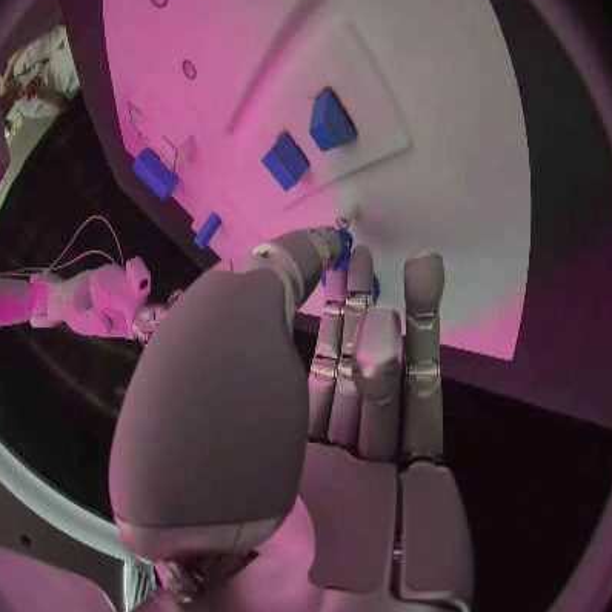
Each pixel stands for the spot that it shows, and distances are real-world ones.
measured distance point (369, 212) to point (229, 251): 24.2 centimetres.
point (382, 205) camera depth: 11.9 centimetres.
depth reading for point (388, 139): 8.3 centimetres.
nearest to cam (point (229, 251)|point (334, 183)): Point (334, 183).
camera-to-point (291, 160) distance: 10.9 centimetres.
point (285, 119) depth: 10.1 centimetres.
